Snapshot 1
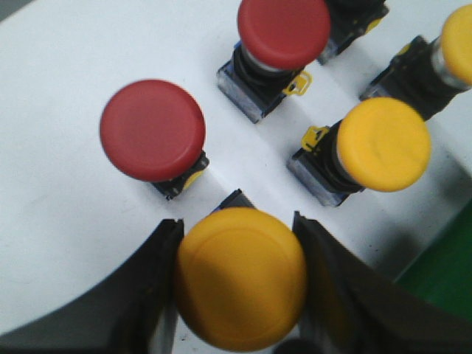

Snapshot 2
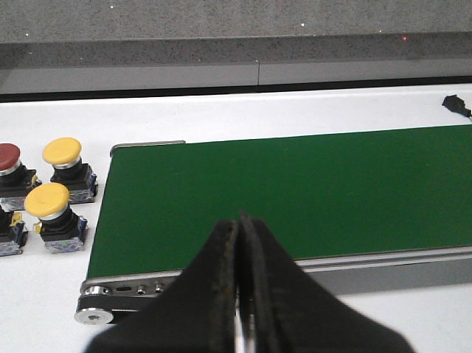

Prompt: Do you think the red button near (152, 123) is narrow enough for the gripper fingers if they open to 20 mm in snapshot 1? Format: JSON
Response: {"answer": false}

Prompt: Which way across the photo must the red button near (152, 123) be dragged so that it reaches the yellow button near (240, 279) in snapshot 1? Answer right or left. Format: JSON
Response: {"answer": "right"}

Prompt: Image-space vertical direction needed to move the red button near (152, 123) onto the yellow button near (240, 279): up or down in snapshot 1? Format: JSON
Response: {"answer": "down"}

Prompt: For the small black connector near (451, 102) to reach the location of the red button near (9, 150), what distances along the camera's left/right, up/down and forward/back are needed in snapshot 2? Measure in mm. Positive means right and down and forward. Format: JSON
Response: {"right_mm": -552, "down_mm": 76, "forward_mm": -166}

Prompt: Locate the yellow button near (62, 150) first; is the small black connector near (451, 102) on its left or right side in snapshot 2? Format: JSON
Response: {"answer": "right"}

